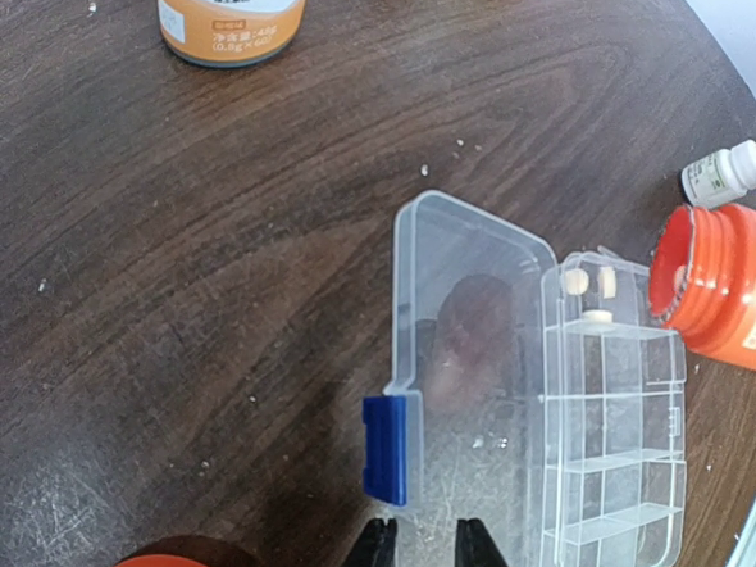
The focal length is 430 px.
Which thirds line could the small white bottle near (719,178) reach without crossing the centre of the frame: left or right? -> right
When painting this scene from back to front, would the blue latch be painted before the small white bottle near (719,178)? -> no
Suppose the picture is drawn on a screen starting at its bottom row. Which shows up first, the small white bottle near (719,178) or the blue latch? -> the blue latch
Starting at the middle of the photo, does the path to the small white bottle near (719,178) head away from or towards the left border? -> away from
A robot ignoring depth compares the image sizes of the blue latch and the small white bottle near (719,178). Would it underestimate or overestimate the true size of the blue latch relative to the small white bottle near (719,178)? -> overestimate
